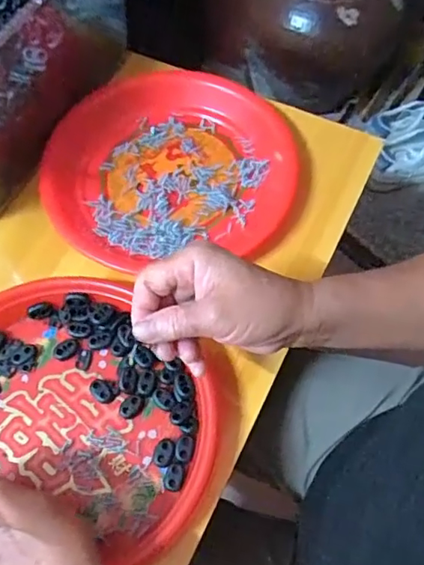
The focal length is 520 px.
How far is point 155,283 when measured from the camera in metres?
0.334

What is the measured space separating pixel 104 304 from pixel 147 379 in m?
0.074

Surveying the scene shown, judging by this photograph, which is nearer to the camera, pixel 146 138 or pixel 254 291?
pixel 254 291

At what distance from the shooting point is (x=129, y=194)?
1.668 ft

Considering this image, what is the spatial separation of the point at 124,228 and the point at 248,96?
186 millimetres

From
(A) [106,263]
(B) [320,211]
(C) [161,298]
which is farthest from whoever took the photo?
(B) [320,211]

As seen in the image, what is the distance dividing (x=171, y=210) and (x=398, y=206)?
0.649 m

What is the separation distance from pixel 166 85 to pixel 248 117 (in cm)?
9.0

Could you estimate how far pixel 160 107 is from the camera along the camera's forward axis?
55.1 cm

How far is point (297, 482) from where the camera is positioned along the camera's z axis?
464mm

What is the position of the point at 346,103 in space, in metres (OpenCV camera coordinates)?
(0.267, -0.350, 1.089)

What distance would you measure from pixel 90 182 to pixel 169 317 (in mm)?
242

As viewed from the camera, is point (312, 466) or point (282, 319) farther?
point (312, 466)

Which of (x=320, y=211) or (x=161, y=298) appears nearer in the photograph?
(x=161, y=298)

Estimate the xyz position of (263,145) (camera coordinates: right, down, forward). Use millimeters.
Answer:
(50, -131, 529)

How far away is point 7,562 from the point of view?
0.951 feet

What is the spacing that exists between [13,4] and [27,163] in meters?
0.134

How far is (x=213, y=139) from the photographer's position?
0.540m

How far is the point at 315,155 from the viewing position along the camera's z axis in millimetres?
532

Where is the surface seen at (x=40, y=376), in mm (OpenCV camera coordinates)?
(-141, 78, 424)

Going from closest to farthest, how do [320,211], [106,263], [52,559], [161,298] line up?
[52,559]
[161,298]
[106,263]
[320,211]

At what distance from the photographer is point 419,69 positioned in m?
1.074

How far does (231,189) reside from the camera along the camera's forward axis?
0.509 m
